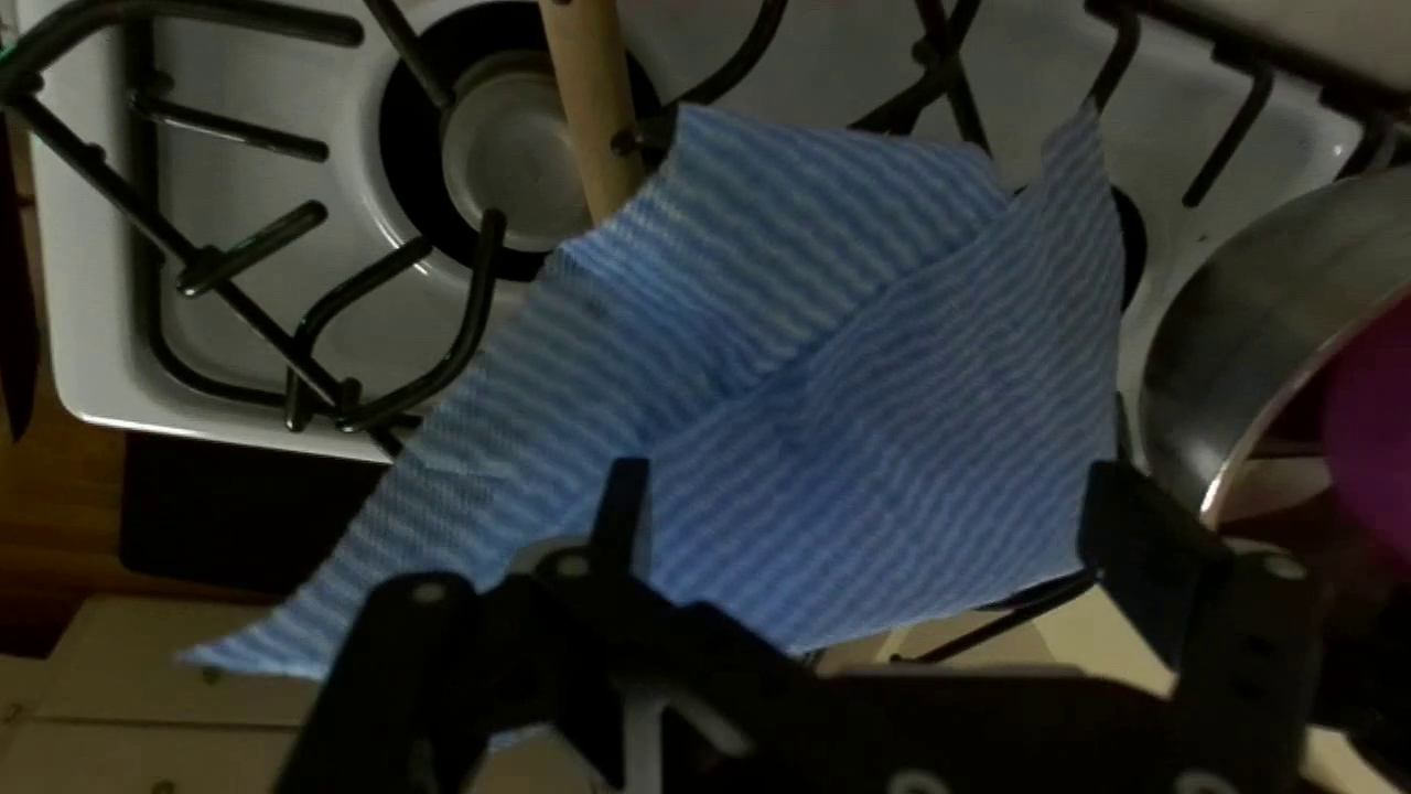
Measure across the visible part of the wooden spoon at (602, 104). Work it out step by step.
Actual size ≈ 2.3 cm
Edges: (564, 113), (632, 98)
Size in the image = √((632 - 564)² + (113 - 98)²) = 70 px
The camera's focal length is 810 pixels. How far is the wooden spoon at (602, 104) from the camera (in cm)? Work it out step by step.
Distance from the camera = focal length · actual size / size in the image = 810 · 2.3 / 70 = 26.6 cm
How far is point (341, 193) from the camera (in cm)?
28.3
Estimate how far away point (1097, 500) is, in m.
0.15
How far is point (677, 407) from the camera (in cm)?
16.7
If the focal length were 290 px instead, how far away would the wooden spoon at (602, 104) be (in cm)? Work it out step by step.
Distance from the camera = focal length · actual size / size in the image = 290 · 2.3 / 70 = 9.5 cm
